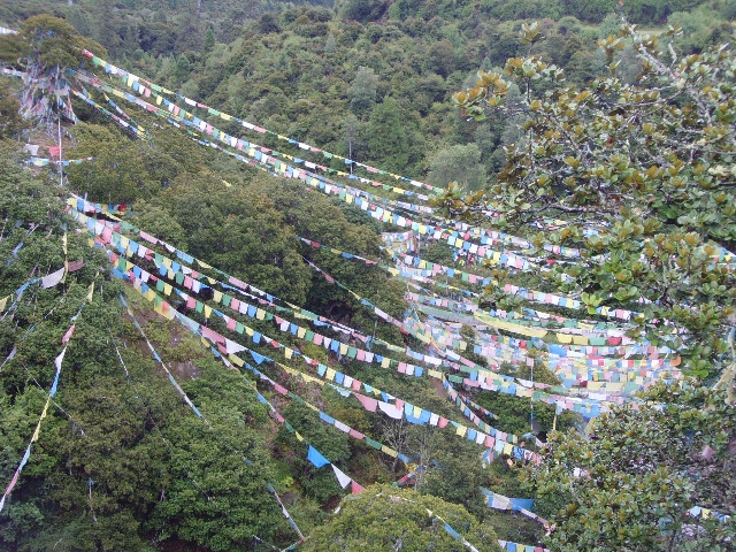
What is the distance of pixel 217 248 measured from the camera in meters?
17.3

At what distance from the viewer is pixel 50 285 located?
36.7 feet

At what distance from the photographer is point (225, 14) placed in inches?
2361

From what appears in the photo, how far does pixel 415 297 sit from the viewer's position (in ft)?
61.9

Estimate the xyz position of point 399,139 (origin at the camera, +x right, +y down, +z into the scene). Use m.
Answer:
(1.64, -7.07, 33.53)

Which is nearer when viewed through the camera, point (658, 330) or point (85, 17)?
point (658, 330)

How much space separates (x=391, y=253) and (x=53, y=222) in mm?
9940

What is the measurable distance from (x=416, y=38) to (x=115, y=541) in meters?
43.9

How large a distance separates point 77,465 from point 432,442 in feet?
25.6

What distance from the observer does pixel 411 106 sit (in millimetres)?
37688

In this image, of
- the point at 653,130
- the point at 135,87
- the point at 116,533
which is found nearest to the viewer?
the point at 653,130

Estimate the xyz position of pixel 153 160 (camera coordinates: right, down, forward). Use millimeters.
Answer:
(-6239, -3362, 18797)

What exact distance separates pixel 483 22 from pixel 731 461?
4939 cm

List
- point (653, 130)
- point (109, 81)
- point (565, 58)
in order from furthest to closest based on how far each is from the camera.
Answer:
1. point (565, 58)
2. point (109, 81)
3. point (653, 130)

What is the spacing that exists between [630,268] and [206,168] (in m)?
19.1

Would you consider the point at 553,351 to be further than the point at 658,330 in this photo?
Yes

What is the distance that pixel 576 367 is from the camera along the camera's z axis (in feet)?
49.3

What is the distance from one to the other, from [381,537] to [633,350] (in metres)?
7.70

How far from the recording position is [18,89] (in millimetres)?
19391

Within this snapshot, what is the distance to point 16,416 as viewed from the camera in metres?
9.67

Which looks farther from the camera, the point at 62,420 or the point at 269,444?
the point at 269,444

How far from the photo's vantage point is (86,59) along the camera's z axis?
20.3 meters

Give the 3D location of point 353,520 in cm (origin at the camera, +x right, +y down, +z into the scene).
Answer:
(-23, 392, 1038)
